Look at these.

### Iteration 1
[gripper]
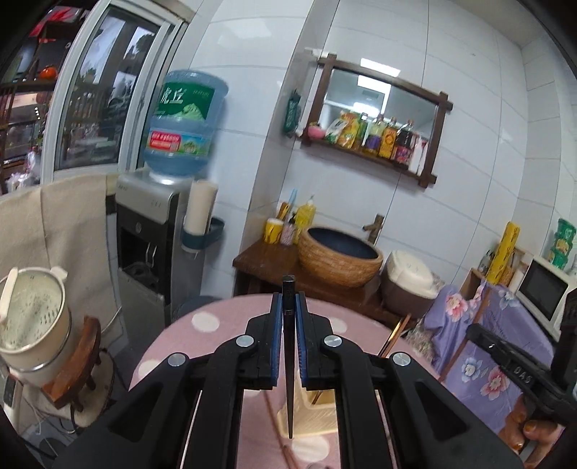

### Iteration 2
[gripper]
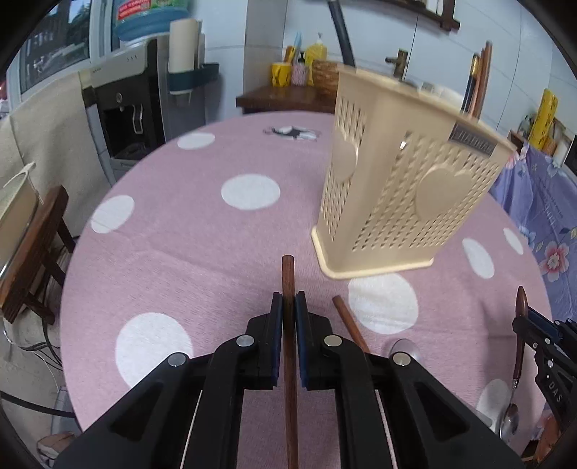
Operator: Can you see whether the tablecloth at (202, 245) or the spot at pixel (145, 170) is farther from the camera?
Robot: spot at pixel (145, 170)
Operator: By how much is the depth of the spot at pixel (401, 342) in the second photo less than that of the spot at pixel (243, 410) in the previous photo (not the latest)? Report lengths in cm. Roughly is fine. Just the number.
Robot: 16
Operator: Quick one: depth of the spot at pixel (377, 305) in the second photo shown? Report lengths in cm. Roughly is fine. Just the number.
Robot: 17
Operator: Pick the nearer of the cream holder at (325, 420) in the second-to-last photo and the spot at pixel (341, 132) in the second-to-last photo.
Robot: cream holder at (325, 420) in the second-to-last photo
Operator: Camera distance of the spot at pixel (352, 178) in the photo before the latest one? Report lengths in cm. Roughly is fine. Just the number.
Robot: 109
